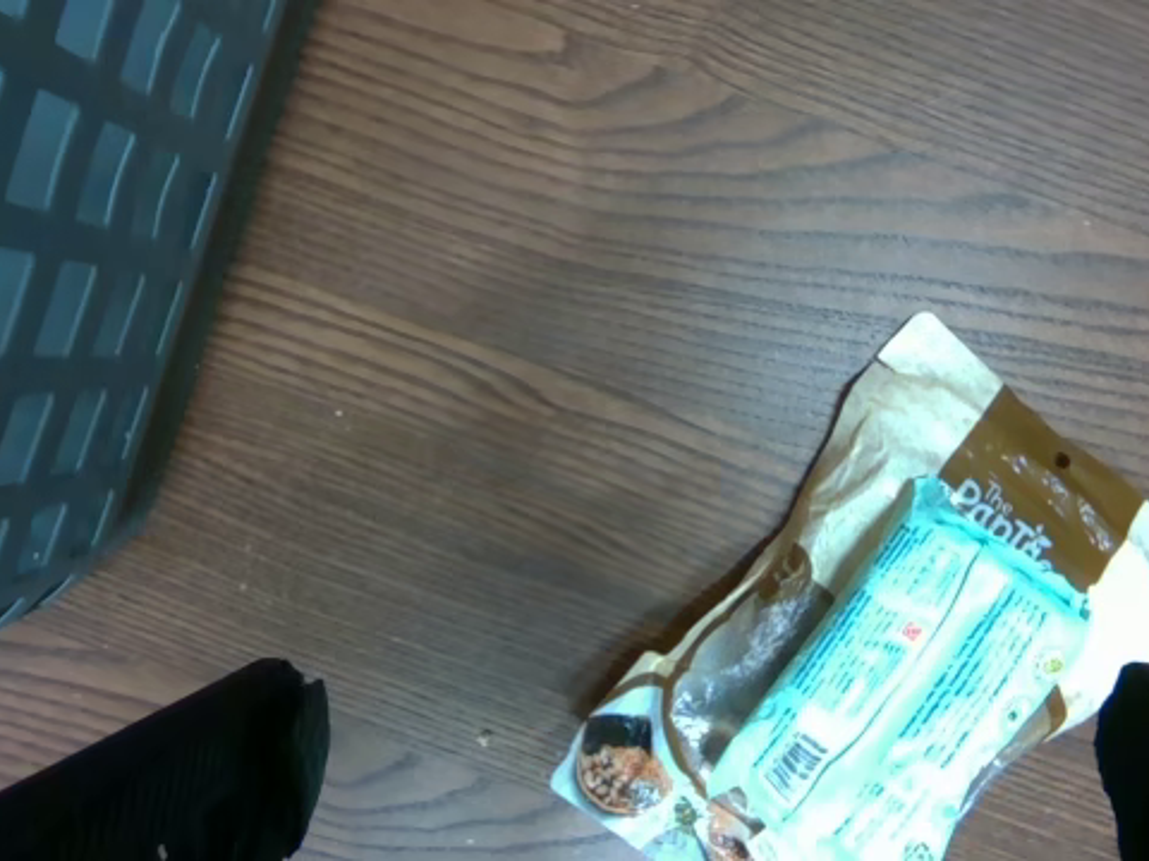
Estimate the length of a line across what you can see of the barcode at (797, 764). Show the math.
True span ≈ 2.3 cm
Edges: (776, 794), (814, 741)
Span in the image = √((814 - 776)² + (794 - 741)²) = 65 px
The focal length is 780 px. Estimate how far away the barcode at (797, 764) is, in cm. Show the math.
Distance from the camera = focal length · true span / span in the image = 780 · 2.3 / 65 = 27.6 cm
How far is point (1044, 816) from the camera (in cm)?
31.2
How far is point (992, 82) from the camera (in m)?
0.29
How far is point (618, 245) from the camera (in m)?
0.29
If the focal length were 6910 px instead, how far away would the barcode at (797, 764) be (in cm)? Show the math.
Distance from the camera = focal length · true span / span in the image = 6910 · 2.3 / 65 = 244.5 cm
